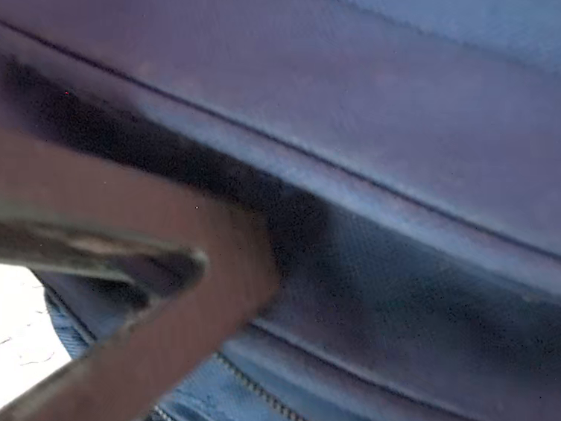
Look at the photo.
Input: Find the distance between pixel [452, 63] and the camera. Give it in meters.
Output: It's 0.07 m away.
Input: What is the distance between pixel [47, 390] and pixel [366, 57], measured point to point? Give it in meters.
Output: Roughly 0.06 m.
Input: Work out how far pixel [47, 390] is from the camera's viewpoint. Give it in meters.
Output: 0.06 m or so.
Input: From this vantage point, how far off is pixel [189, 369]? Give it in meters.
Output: Roughly 0.07 m from the viewpoint.
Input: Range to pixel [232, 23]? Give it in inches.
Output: Depth: 3 in.
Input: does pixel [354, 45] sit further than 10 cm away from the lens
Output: Nope.
